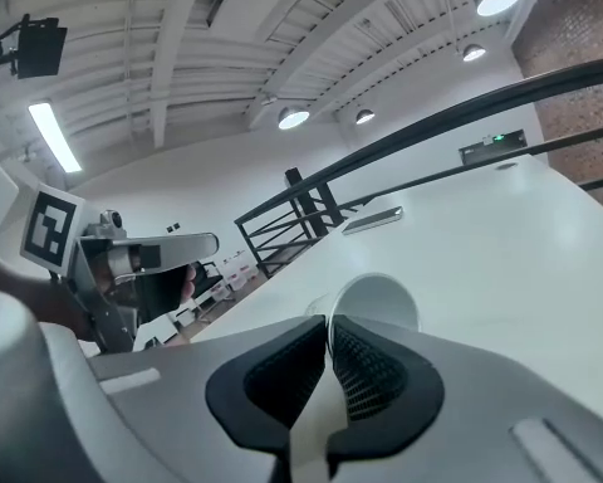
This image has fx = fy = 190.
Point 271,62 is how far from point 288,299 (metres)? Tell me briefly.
Looks like 3.56 metres.
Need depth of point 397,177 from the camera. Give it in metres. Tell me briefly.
5.00 metres from the camera.
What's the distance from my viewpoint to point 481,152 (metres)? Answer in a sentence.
Point 481,152 sits about 3.48 metres away.
